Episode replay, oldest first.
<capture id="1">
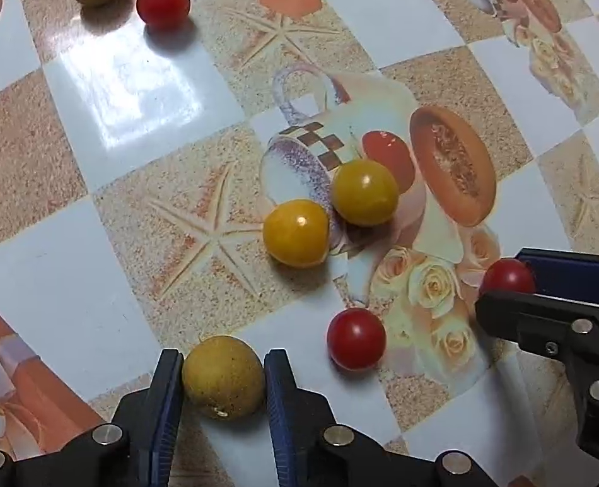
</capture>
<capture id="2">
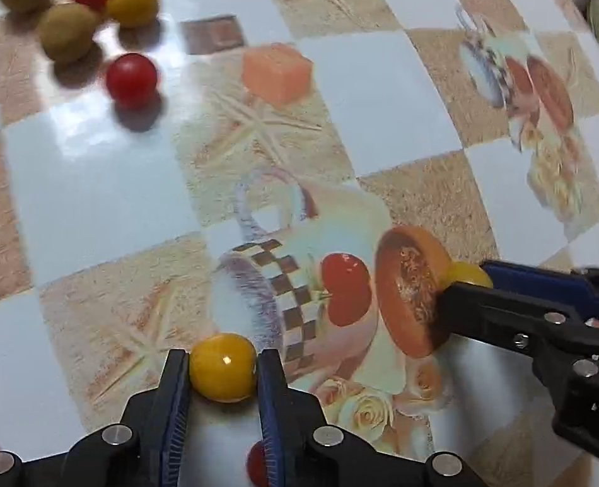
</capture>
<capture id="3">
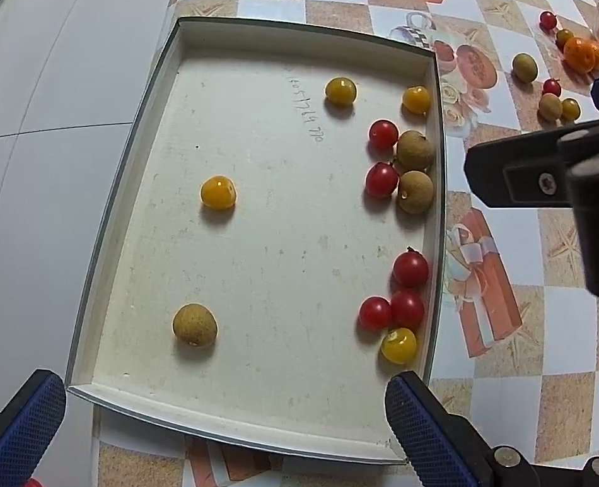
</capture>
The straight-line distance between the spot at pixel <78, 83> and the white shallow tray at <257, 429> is 1145 mm.
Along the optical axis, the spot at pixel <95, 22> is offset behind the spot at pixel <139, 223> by 783 mm.
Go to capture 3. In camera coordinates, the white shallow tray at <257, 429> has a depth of 221 mm.
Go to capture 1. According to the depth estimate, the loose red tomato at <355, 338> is 120 mm from the camera.
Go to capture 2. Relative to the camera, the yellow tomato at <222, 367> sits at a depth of 109 mm.
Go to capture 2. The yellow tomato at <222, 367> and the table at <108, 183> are 73 mm apart.
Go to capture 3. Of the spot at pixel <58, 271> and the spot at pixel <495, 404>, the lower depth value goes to the spot at pixel <495, 404>.
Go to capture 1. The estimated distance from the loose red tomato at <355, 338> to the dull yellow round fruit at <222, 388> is 44 mm.
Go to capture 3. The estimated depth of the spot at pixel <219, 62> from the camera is 292 mm.
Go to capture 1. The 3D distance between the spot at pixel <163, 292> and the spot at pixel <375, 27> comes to 147 mm.
